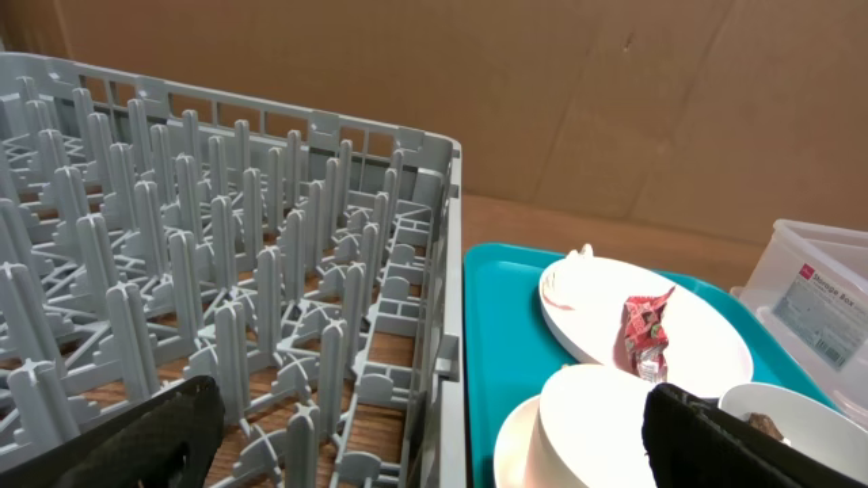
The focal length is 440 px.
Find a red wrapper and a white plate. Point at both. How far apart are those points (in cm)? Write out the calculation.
Red wrapper: at (646, 340), depth: about 33.5 cm
White plate: at (707, 353), depth: about 38.3 cm
Gap in the image plane: about 8.0 cm
Depth gap = 38.3 - 33.5 = 4.8 cm
Total distance = sqrt(gap in the image plane^2 + depth gap^2) = sqrt(8.0^2 + 4.8^2) = 9.3 cm
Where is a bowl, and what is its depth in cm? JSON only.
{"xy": [821, 433], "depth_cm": 29.1}
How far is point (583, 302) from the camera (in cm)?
41.8
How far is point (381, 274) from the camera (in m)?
0.393
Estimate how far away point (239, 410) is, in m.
0.244
